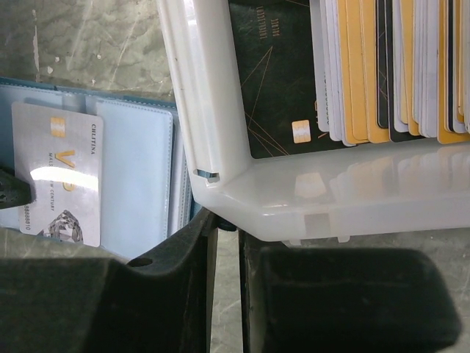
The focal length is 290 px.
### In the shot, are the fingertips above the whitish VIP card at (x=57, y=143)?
no

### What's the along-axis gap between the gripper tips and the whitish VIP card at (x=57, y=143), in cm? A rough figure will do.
4

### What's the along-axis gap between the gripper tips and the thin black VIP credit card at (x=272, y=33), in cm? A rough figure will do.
5

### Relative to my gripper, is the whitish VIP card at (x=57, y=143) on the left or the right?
left

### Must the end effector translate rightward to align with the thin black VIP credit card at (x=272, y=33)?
yes

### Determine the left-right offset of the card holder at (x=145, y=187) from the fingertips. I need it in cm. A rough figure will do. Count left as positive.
+5

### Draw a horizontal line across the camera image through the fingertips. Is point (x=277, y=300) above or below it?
below

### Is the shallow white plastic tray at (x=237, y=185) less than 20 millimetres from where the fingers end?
no

